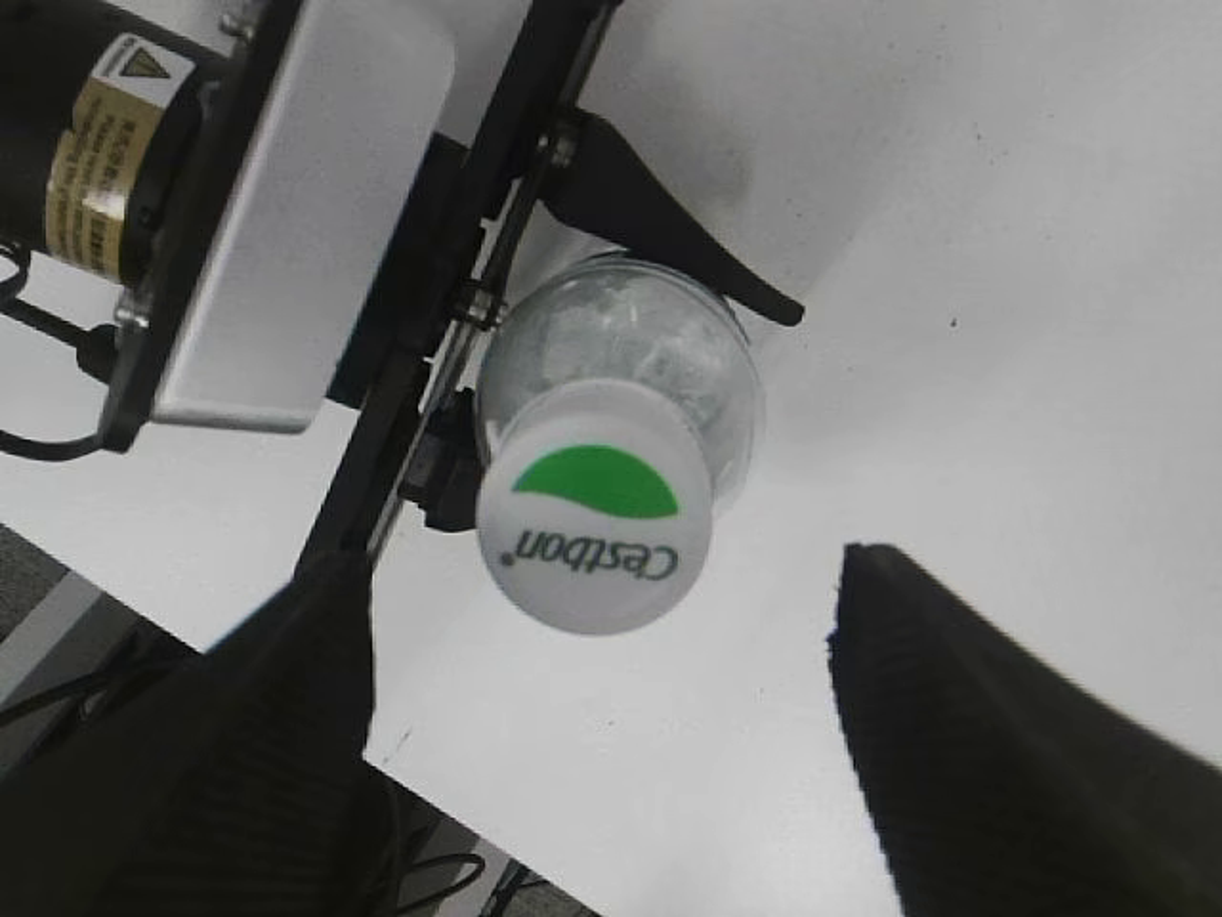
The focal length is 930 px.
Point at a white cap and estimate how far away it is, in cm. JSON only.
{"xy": [596, 497], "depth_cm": 11.8}
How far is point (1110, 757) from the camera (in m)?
0.07
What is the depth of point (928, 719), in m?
0.09
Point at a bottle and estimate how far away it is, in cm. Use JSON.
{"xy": [621, 396], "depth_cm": 12.8}
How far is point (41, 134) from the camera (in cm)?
18.0
